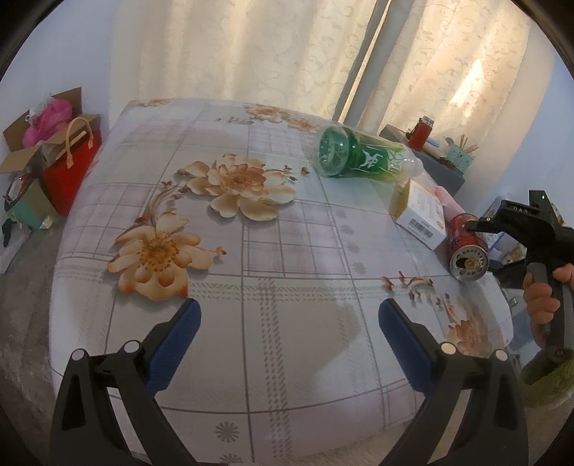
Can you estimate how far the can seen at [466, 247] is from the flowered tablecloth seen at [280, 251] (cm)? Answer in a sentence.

The estimated distance from the can seen at [466, 247] to the flowered tablecloth seen at [280, 251] is 22.0 centimetres.

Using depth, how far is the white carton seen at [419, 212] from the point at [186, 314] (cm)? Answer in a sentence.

Taking depth into account, the white carton seen at [419, 212] and the point at [186, 314] are 26.6 centimetres apart.

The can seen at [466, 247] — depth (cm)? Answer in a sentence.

The can seen at [466, 247] lies at roughly 19.8 centimetres from the camera.

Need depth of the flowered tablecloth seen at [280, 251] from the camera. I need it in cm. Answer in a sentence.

The distance between the camera and the flowered tablecloth seen at [280, 251] comes out to 17.9 centimetres.

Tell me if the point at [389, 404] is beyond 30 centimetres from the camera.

no

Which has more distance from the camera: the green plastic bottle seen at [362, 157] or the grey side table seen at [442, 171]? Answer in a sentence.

Depth comparison of the grey side table seen at [442, 171] and the green plastic bottle seen at [362, 157]: the farther is the grey side table.

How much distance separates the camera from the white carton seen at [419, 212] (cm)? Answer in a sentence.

The white carton seen at [419, 212] lies at roughly 23.6 centimetres from the camera.

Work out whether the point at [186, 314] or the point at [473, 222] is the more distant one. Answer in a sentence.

From the camera's viewpoint, the farther of the point at [186, 314] and the point at [473, 222] is the point at [473, 222].

